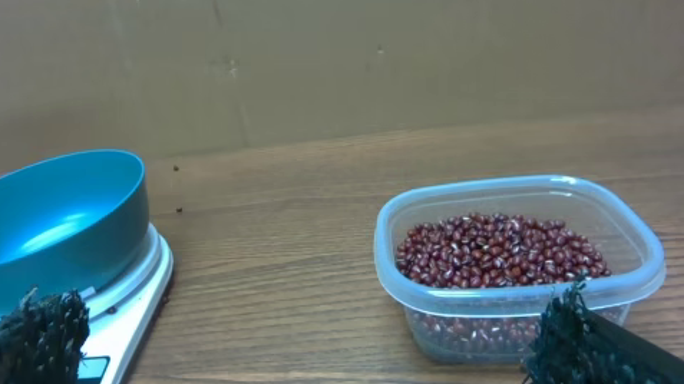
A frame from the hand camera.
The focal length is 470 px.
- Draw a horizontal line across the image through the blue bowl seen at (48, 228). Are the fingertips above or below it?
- Below.
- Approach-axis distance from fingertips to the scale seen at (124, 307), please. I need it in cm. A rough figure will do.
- 20 cm.
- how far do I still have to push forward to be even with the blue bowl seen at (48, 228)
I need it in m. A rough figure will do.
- 0.28 m.
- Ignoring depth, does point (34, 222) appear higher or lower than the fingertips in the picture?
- Higher.
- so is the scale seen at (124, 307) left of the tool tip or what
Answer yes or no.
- Yes.
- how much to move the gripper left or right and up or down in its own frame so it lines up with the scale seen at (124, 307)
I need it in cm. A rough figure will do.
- 15 cm left / 18 cm down.
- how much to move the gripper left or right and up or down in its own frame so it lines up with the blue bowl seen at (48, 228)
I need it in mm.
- 249 mm left / 172 mm down.
